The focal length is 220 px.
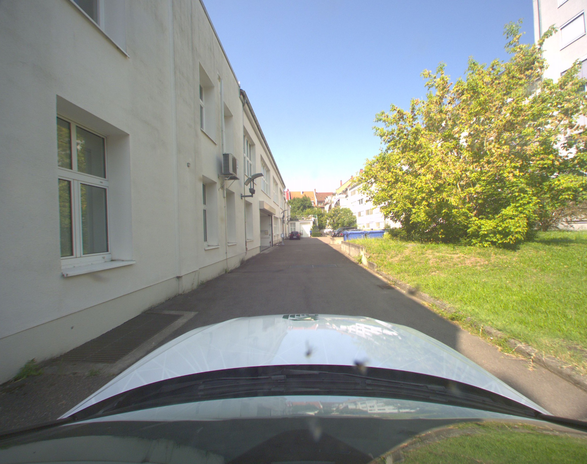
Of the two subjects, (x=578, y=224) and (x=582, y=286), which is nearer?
(x=582, y=286)

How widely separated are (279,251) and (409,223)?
9.72 m

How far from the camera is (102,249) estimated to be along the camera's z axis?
4.04m

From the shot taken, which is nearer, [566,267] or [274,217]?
[566,267]

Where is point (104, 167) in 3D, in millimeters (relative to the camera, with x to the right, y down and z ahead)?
(-3529, -1140, 4016)

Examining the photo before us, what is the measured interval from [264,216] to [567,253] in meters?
19.4

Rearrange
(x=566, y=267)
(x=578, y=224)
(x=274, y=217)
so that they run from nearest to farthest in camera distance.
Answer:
(x=566, y=267)
(x=578, y=224)
(x=274, y=217)

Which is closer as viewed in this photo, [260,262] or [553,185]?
[553,185]

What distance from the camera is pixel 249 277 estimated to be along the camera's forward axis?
7.42 metres

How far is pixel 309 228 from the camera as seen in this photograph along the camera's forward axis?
52.2 m

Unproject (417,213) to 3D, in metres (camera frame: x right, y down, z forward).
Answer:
(5.05, -0.73, 9.20)

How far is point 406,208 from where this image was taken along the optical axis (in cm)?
970

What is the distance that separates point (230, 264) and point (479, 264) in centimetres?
859

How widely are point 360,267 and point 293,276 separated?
307 cm

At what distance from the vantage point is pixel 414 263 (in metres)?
7.54

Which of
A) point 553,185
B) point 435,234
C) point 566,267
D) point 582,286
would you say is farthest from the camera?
point 435,234

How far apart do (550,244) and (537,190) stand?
1858mm

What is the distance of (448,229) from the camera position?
30.2 ft

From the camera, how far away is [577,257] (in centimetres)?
591

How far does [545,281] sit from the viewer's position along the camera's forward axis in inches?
193

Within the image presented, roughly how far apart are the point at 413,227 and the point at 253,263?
8685 mm

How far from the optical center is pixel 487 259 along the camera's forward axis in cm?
673

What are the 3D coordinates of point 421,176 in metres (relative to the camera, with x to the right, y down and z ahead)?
(5.12, -2.20, 9.08)
